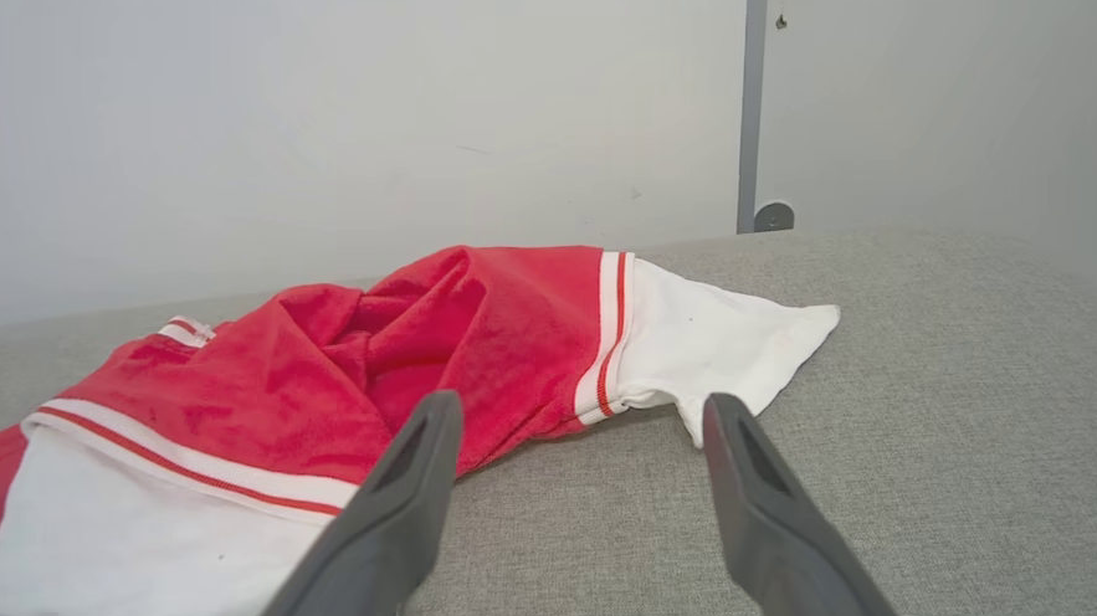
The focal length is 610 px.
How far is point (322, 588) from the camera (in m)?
0.069
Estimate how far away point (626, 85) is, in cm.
52.9
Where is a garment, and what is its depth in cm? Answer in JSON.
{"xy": [163, 486], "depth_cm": 20.2}
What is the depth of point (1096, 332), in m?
0.297
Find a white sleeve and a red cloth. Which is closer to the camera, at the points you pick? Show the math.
White sleeve: pixel (716, 339), depth ≈ 28.6 cm
Red cloth: pixel (252, 407), depth ≈ 22.9 cm
Comparison: 22.9 < 28.6
Closer to the camera: red cloth
